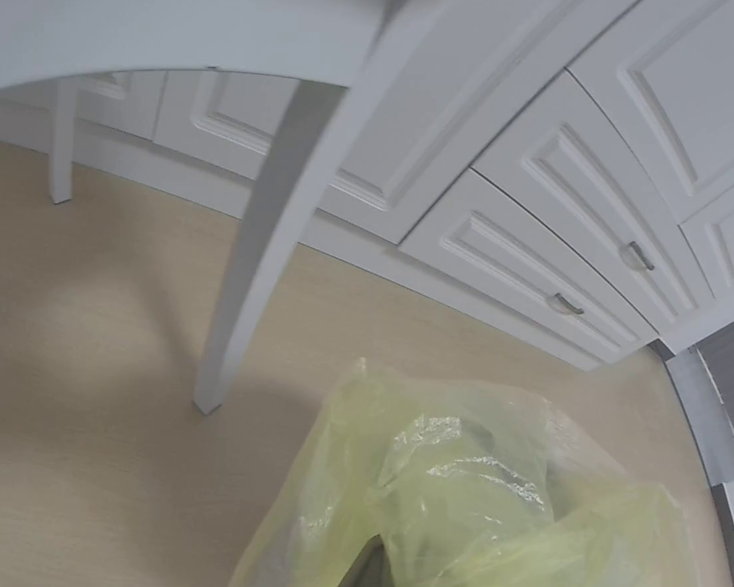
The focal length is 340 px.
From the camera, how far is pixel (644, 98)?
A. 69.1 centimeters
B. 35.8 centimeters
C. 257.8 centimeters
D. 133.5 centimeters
B

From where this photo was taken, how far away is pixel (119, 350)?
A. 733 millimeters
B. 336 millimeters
B

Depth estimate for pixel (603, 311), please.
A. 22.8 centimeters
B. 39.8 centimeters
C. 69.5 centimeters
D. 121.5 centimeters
C

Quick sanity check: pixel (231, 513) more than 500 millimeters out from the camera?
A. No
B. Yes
A

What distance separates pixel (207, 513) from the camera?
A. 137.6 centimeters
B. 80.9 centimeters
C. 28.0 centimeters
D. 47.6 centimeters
C

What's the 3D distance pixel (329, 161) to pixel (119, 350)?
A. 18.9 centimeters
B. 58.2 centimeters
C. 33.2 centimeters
C

